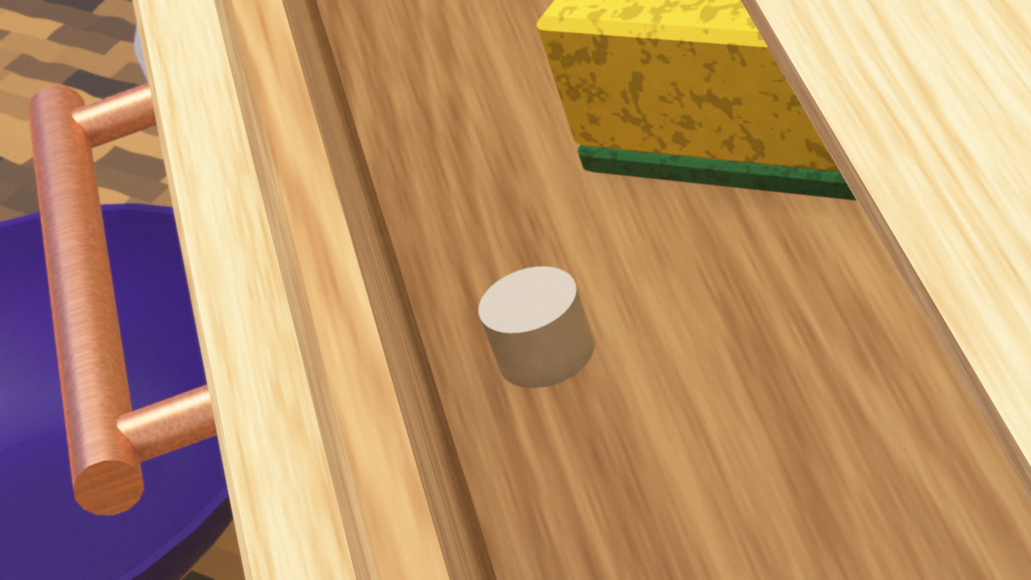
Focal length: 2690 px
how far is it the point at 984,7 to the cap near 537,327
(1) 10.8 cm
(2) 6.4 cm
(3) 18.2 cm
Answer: 3
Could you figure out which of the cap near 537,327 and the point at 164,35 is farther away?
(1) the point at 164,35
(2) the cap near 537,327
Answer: 2
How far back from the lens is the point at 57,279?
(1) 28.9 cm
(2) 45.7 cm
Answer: 2
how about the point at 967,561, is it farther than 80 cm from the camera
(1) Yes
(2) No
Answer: 2
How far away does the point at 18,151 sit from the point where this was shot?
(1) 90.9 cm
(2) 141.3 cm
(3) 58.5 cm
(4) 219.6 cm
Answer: 1
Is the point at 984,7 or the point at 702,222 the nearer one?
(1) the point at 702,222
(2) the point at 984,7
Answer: 2
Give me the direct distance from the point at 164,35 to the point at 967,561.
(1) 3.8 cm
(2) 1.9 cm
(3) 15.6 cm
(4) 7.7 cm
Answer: 3
